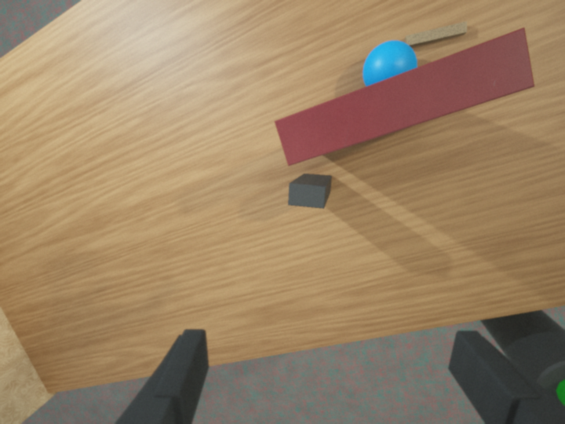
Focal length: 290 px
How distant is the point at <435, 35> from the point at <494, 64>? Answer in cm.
21.7cm.
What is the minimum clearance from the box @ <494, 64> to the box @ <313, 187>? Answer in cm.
2.7cm.
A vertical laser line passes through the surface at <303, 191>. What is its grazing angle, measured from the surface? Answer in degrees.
90 degrees.
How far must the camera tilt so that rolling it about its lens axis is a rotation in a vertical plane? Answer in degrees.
71 degrees.
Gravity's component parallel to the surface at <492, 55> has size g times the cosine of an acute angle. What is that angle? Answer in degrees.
90 degrees.
